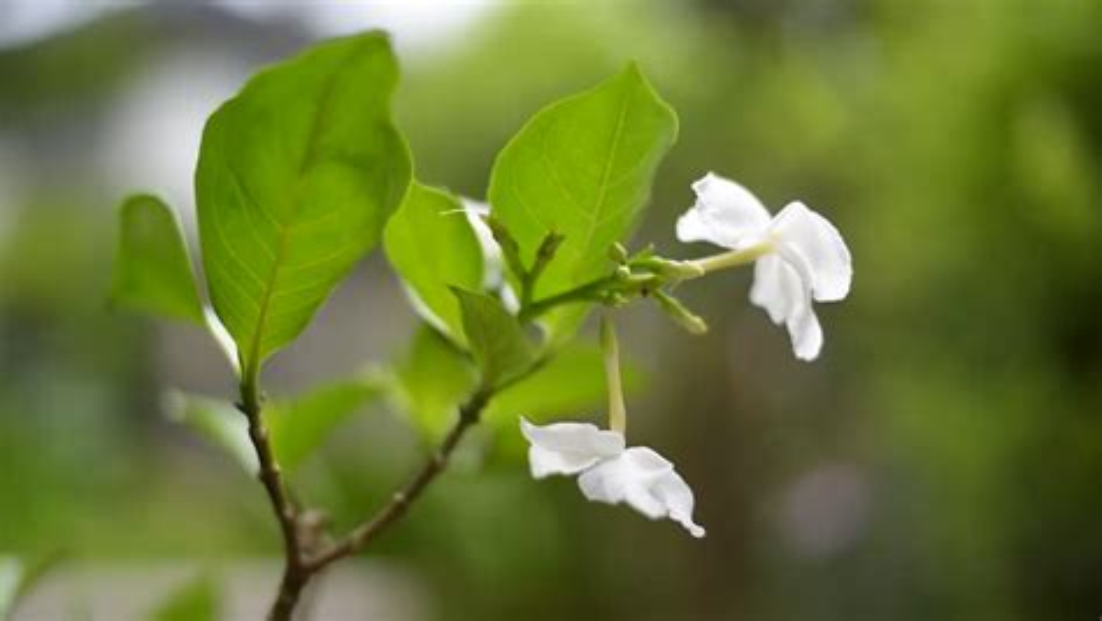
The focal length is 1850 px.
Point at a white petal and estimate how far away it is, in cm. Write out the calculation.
Location: (642, 487)
Opposite edges: (591, 468), (703, 529)
Size in the image = √((703 - 591)² + (529 - 468)²) = 128 px
Real size ≈ 1.5 cm
Depth = focal length · real size / size in the image = 1850 · 1.5 / 128 = 21.7 cm
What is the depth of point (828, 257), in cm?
23.3
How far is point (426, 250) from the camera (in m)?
0.266
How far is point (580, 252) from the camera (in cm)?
24.8
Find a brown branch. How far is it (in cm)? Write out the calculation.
Location: (408, 491)
Opposite edges: (317, 570), (489, 394)
Size in the image = √((489 - 317)² + (570 - 394)²) = 246 px
Real size ≈ 3.5 cm
Depth = focal length · real size / size in the image = 1850 · 3.5 / 246 = 26.3 cm
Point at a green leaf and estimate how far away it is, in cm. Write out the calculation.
Location: (298, 187)
Opposite edges: (245, 373), (356, 36)
Size in the image = √((356 - 245)² + (373 - 36)²) = 355 px
Real size ≈ 4.3 cm
Depth = focal length · real size / size in the image = 1850 · 4.3 / 355 = 22.4 cm
